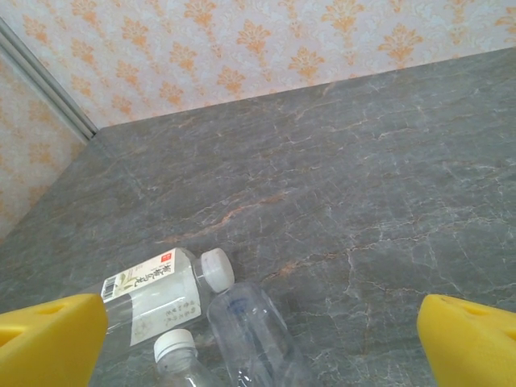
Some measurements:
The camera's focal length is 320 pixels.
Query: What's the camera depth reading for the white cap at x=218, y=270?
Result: 11.4 inches.
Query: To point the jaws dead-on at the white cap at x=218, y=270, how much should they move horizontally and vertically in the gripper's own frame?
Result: Left by 1.6 inches / down by 4.7 inches.
